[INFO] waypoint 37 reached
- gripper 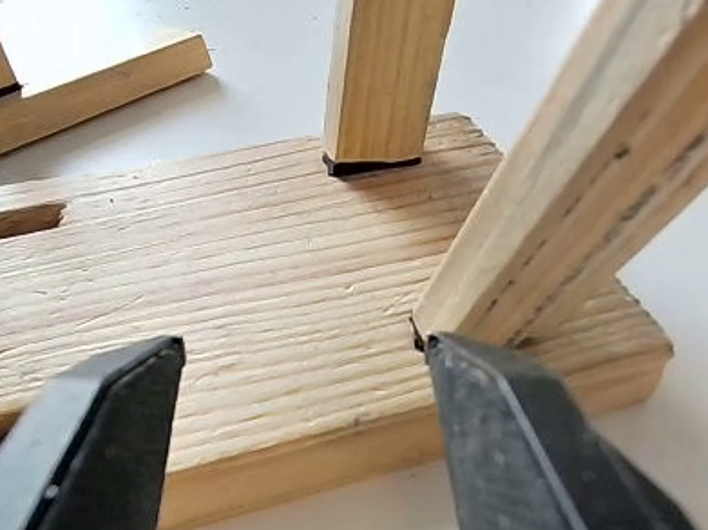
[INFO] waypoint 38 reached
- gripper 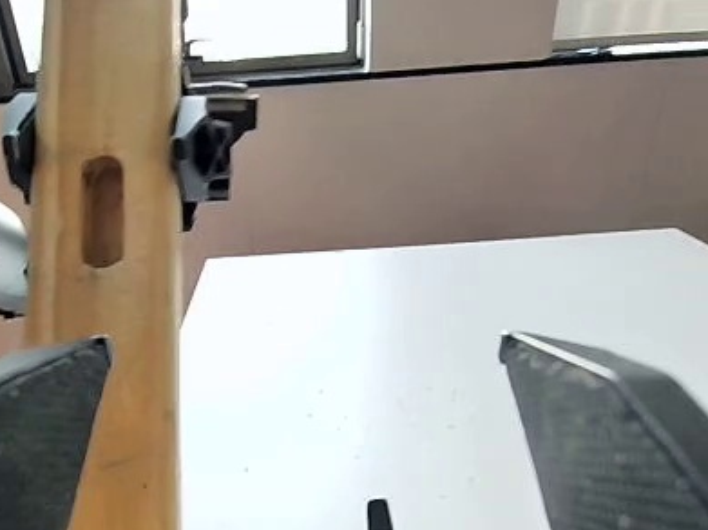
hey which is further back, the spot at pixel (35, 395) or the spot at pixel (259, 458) spot at pixel (259, 458)
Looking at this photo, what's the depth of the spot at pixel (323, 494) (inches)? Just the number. 16.2
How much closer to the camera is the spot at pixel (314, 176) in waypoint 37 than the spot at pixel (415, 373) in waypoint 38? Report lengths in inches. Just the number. 14.1
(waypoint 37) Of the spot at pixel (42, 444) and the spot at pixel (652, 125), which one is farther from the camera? spot at pixel (652, 125)
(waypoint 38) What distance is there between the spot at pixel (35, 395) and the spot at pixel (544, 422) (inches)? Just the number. 3.0
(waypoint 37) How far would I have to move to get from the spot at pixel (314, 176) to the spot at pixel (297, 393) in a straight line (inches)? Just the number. 3.7
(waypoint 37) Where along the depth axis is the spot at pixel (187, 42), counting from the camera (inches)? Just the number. 11.3
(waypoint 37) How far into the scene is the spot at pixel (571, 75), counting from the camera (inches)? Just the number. 3.5
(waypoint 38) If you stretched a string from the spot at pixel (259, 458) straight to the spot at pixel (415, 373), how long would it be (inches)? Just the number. 7.3
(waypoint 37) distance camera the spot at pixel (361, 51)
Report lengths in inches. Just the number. 7.1
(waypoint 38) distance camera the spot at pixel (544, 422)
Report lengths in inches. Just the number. 3.5
